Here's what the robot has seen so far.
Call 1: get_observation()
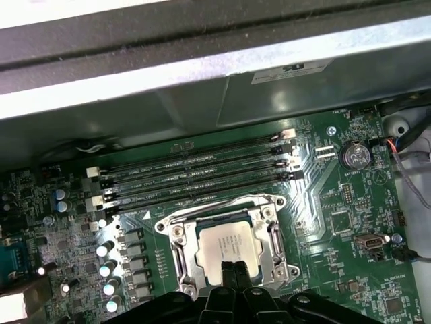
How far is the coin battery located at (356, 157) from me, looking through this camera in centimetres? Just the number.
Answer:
20.6
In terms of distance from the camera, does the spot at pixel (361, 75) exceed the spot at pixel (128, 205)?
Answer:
nope
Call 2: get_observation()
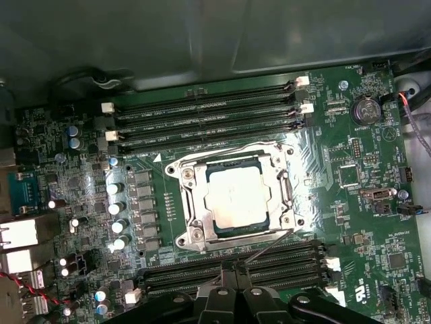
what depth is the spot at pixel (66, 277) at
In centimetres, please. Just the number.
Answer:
19.0
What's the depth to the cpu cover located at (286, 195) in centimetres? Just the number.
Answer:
20.5
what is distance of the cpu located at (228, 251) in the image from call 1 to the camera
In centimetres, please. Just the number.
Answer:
19.7
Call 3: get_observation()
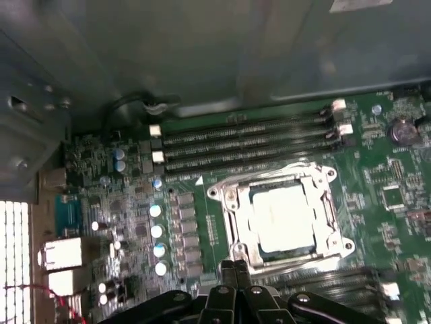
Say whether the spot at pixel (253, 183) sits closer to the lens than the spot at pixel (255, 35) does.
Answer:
nope
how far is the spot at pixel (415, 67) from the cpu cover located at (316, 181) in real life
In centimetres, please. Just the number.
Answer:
11.3
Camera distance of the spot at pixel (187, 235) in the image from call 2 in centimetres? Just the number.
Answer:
20.3
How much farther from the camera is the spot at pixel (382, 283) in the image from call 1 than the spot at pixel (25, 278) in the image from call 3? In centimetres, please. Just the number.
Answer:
5.6
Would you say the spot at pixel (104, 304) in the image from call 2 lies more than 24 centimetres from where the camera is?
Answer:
nope
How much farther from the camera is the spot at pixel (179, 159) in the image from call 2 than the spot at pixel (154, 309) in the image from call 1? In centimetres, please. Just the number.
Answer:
11.0
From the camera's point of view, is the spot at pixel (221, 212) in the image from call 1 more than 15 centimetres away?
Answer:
yep
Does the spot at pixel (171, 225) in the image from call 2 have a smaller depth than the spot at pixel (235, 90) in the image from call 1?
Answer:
nope
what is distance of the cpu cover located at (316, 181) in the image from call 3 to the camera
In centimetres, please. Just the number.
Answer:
20.3
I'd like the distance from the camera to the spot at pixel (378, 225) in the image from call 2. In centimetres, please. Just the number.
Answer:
21.3
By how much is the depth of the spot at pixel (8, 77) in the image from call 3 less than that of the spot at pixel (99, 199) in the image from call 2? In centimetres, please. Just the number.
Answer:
8.0
